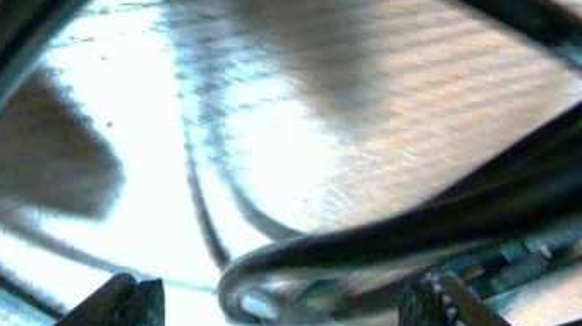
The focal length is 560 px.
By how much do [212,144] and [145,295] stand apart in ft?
0.09

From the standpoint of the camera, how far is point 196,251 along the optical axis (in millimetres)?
117

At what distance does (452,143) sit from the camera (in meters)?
0.13

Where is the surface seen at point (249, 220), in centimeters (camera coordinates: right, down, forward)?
(-0.9, 1.2, 11.7)

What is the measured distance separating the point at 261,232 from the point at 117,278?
38mm

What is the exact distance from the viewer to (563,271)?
0.19m

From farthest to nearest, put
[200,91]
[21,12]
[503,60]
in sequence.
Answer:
1. [503,60]
2. [200,91]
3. [21,12]

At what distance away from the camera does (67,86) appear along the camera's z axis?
0.08 m

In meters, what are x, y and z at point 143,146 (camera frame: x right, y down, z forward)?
(-0.025, -0.003, 0.095)

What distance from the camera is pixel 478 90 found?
0.392ft

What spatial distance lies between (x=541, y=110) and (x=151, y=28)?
95mm

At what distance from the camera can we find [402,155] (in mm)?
123

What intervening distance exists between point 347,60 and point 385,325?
0.10 meters

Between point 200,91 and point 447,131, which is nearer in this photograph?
point 200,91

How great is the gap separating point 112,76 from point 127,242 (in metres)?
0.04

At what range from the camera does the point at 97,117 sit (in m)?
0.09

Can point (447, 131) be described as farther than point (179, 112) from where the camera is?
Yes

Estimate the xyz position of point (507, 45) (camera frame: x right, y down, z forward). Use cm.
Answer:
(4.5, -2.5, 11.4)

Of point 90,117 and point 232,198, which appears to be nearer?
point 90,117

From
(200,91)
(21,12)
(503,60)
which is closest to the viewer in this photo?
(21,12)

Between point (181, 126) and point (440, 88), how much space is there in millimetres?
54

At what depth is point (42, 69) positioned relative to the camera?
0.261ft

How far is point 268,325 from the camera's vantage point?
0.14 metres
